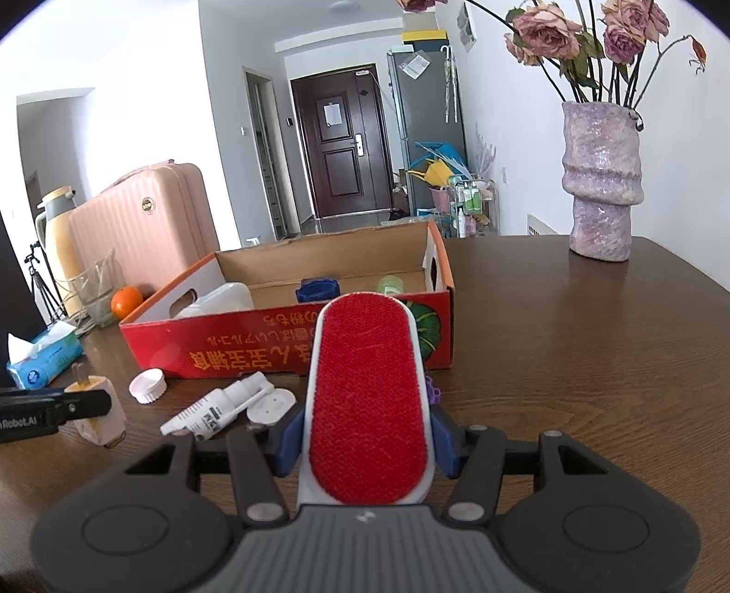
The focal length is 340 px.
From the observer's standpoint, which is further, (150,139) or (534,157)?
(150,139)

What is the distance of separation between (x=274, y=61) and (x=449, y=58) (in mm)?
2534

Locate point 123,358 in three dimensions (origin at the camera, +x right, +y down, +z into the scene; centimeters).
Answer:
(-32.9, 7.6, 37.7)

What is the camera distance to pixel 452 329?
0.253 metres

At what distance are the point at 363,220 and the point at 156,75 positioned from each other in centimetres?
307.7

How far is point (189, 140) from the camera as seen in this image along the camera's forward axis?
7.934ft

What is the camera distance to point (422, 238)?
1.478 ft

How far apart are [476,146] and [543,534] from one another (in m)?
2.614

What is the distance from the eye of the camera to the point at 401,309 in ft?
0.551

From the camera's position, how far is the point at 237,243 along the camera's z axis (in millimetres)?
2823

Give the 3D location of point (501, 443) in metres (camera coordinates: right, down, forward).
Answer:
(0.037, 0.039, 0.081)

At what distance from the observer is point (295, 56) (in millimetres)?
3860

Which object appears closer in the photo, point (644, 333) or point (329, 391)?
point (329, 391)

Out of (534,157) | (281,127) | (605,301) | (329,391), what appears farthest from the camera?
(281,127)

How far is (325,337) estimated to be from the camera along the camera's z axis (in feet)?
0.505

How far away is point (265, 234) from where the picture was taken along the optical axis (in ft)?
11.046

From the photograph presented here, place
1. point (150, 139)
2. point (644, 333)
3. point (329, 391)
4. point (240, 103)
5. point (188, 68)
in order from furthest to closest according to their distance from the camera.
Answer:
point (240, 103) > point (150, 139) > point (188, 68) > point (644, 333) > point (329, 391)

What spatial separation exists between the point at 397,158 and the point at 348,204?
0.954m

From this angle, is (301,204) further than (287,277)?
Yes

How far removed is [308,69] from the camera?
394.1cm

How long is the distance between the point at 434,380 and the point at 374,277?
23.4 centimetres

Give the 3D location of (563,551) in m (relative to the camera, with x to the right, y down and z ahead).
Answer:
(0.033, 0.040, 0.037)

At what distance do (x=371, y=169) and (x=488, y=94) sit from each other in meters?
3.011
